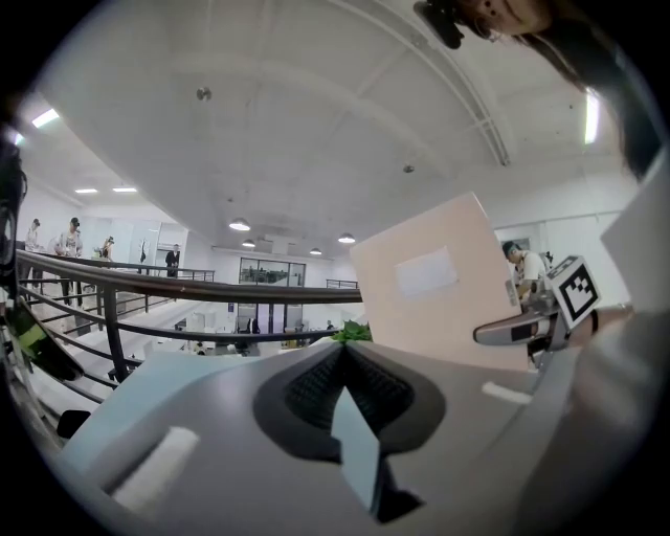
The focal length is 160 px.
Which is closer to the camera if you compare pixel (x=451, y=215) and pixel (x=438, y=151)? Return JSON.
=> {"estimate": "pixel (x=451, y=215)"}
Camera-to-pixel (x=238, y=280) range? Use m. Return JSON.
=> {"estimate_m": 5.55}
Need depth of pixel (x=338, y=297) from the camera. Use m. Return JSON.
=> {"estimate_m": 0.78}
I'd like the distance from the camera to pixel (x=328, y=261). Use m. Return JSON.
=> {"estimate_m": 6.82}
